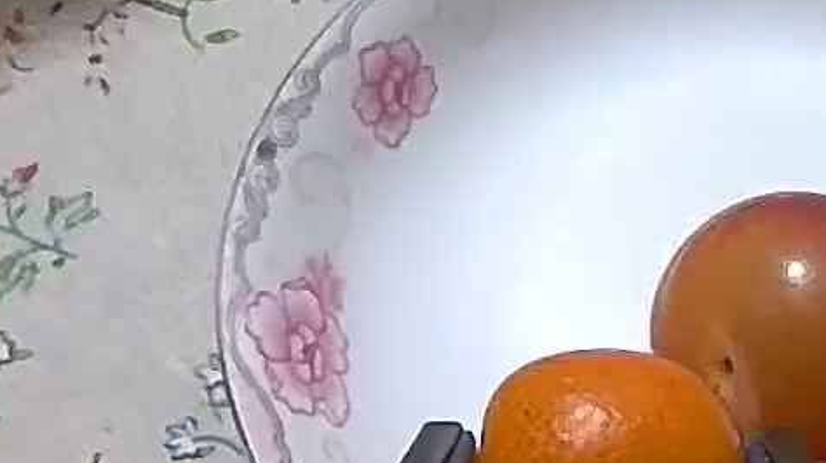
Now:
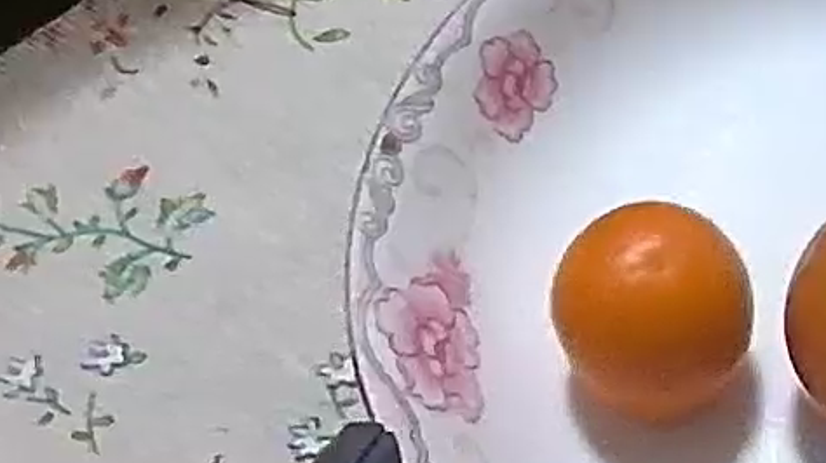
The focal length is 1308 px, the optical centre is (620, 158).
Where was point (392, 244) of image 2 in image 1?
[266, 248]
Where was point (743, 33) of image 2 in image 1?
[624, 42]
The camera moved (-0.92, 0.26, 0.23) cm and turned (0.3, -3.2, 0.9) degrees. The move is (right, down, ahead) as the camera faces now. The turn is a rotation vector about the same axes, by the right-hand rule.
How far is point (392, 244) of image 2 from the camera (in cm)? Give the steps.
Match in image 1: (266, 248)
Lens distortion: too large to triangulate
Depth ≈ 20.9 cm
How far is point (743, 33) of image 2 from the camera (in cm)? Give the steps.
Match in image 1: (624, 42)
Lens distortion: small
Corrected for the turn = (624, 42) rotated by (-0.3, 3.2, -0.9) degrees = (695, 48)
Disparity in x = 695 − 743 = -48 px
Pixels from centre = 695 − 620 = 75 px
Depth = (focal length × move right − pixels from centre × move ahead) / disparity = (1308 × (-0.92) − 75 × 0.23) / (-48) = (-1203.36 − 17.25) / (-48) = -1220.61 / (-48) = 25.4 cm
